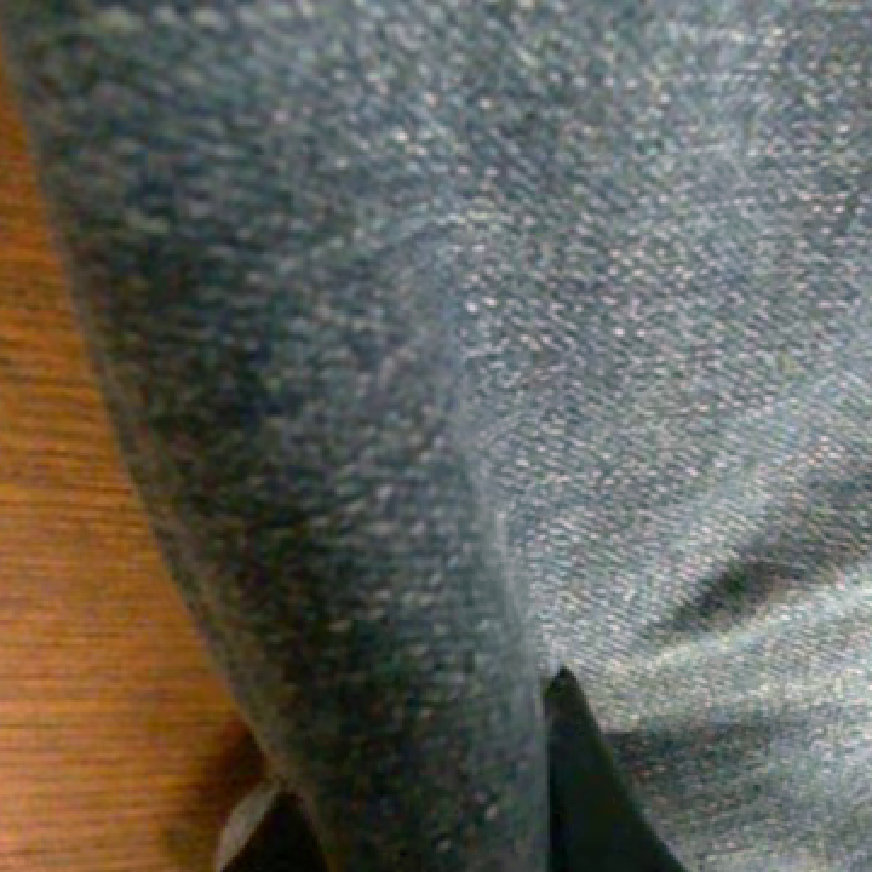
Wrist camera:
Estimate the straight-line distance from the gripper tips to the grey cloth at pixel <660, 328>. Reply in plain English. The grey cloth at pixel <660, 328> sits 6 cm from the gripper's fingertips.
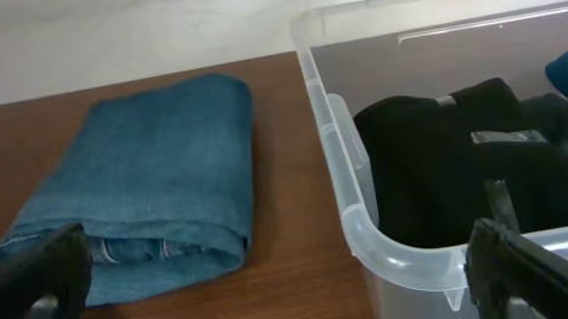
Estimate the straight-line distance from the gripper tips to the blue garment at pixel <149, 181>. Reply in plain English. The blue garment at pixel <149, 181> sits 25 cm from the gripper's fingertips.
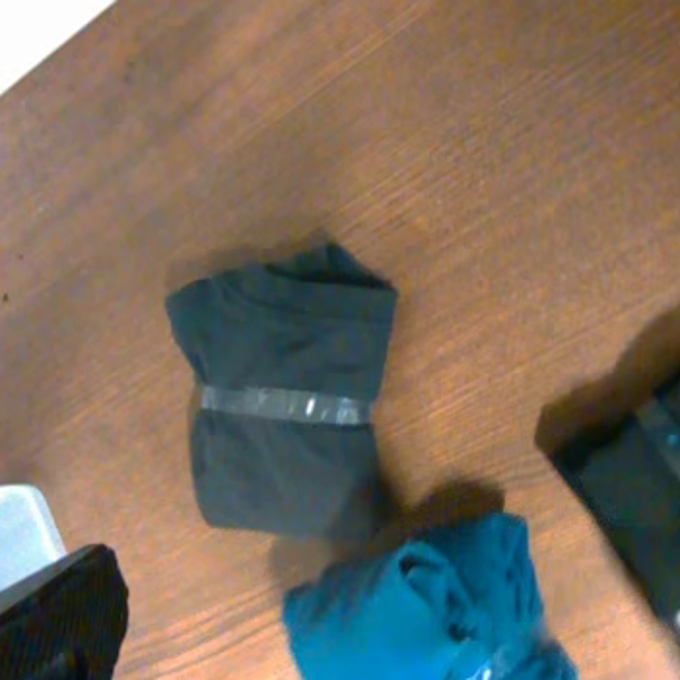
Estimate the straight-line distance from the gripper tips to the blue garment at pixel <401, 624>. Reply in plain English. The blue garment at pixel <401, 624> sits 21 cm from the gripper's fingertips.
